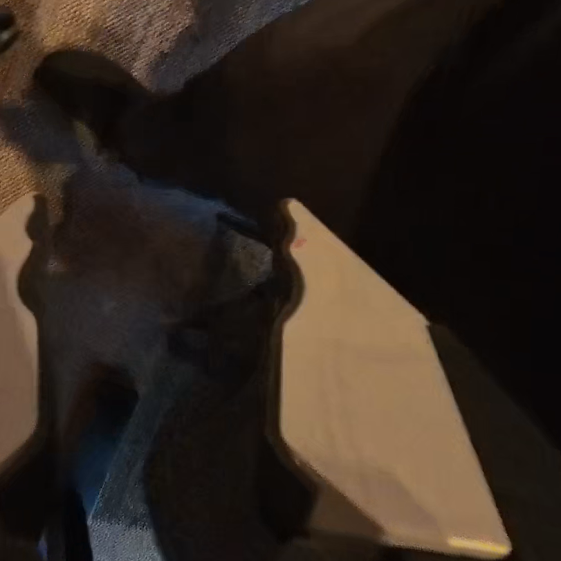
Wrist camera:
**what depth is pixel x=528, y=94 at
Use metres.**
0.244 m

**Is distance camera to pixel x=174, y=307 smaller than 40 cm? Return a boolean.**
False

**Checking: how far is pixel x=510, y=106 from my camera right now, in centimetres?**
24.8 cm

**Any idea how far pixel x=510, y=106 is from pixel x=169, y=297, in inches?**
32.5 in

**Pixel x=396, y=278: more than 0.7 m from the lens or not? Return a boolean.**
False

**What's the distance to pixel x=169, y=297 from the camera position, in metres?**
1.010 m

